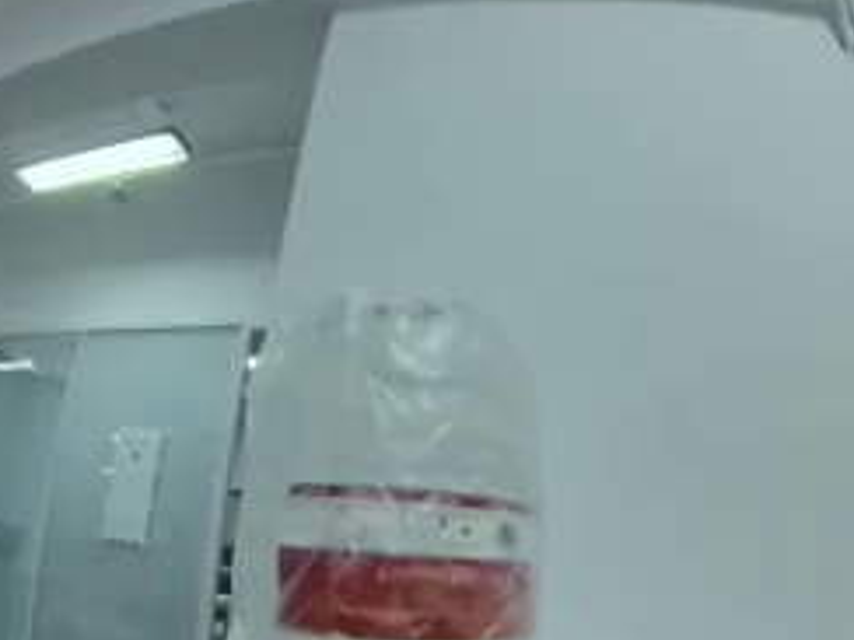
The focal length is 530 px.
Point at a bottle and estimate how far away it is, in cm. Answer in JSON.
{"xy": [397, 470], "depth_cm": 33.7}
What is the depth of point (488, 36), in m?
0.79
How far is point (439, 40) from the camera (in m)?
0.81
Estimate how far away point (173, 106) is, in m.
2.14
